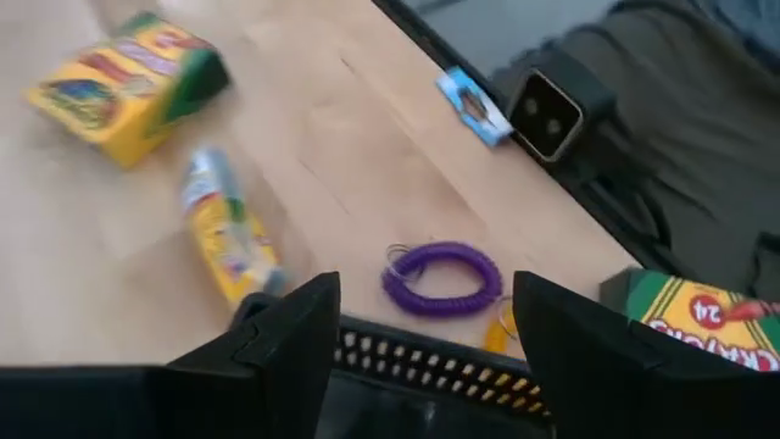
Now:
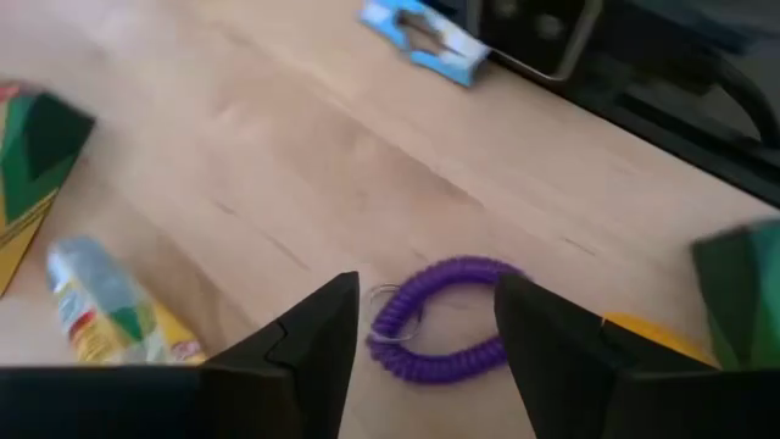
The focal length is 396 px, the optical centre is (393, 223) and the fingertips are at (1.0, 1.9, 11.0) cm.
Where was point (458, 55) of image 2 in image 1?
[493, 126]
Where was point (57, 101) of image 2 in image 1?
[221, 62]
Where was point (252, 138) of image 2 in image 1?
[340, 129]
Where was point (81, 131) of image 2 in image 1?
[222, 85]
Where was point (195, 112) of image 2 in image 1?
[303, 101]
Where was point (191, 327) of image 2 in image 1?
[266, 230]
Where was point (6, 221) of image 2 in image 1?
[164, 121]
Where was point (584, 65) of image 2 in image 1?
[568, 158]
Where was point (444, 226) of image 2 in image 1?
[452, 223]
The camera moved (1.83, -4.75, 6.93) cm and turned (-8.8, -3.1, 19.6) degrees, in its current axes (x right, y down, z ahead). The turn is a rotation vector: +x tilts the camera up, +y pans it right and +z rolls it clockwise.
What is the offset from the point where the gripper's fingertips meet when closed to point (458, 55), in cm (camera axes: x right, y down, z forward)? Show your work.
Match in image 1: (493, 126)
Lens distortion: small
With the camera's turn undone = (493, 126) rotated by (8.8, 3.1, -19.6) degrees = (470, 23)
Disparity in y = 23 - 55 = -32 px
Pixels from centre = 23 - 223 = -200 px
Depth = (focal length · move down - pixels from centre · move ahead) / disparity = (396 · (-4.75) - (-200) · 6.93) / (-32) = (-1881 - (-1386)) / (-32) = -495 / (-32) = 15.5 cm
Right of the camera = (x - centre x) · depth / focal length = (458 - 393) · 15.5 / 396 = 2.5 cm
Down from the camera = (y - centre y) · depth / focal length = (55 - 223) · 15.5 / 396 = -6.6 cm
Offset = (right, down, depth) - fingertips = (2.5, -6.6, 15.5) - (1.0, 1.9, 11.0) = (1.5, -8.5, 4.5) cm
Would the fingertips close on that exact spot? no
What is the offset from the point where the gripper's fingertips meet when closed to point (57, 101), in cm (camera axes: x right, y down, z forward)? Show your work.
Match in image 1: (221, 62)
Lens distortion: small
With the camera's turn undone = (221, 62) rotated by (8.8, 3.1, -19.6) degrees = (180, 61)
Disparity in x = 180 - 57 = 123 px
Pixels from centre = 180 - 393 = -213 px
Depth = (focal length · move right - pixels from centre · move ahead) / disparity = (396 · 1.83 - (-213) · 6.93) / 123 = (724.68 - (-1476.09)) / 123 = 2200.77 / 123 = 17.9 cm
Right of the camera ≈ -15.4 cm
Down from the camera ≈ -5.6 cm
Offset = (right, down, depth) - fingertips = (-15.4, -5.6, 17.9) - (1.0, 1.9, 11.0) = (-16.4, -7.5, 6.9) cm
Would the fingertips close on that exact spot? no
